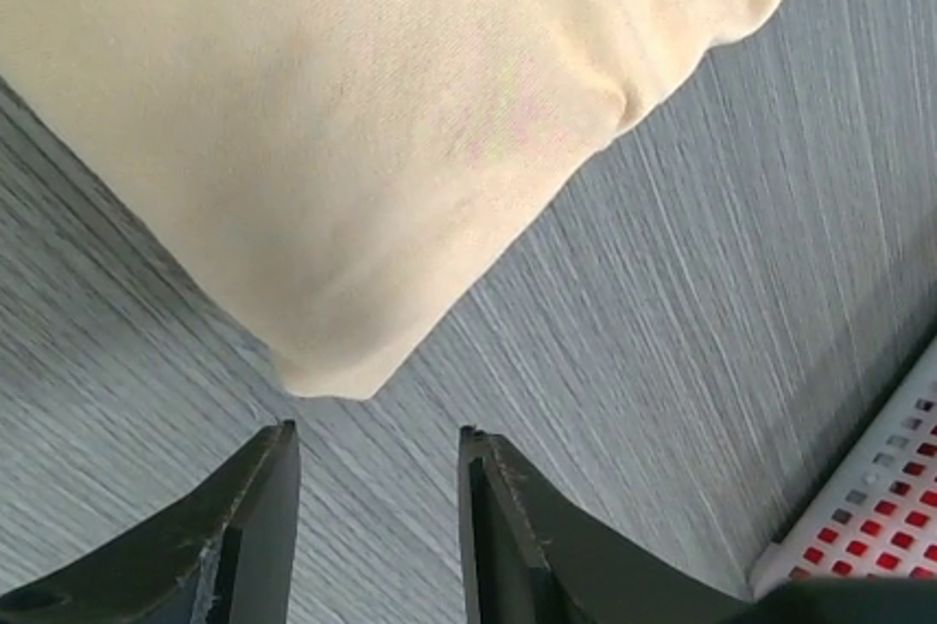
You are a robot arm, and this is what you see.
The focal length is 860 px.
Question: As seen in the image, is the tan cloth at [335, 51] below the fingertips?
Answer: no

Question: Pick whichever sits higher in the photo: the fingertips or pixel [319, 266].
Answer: pixel [319, 266]

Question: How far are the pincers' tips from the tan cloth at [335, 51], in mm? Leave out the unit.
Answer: 68

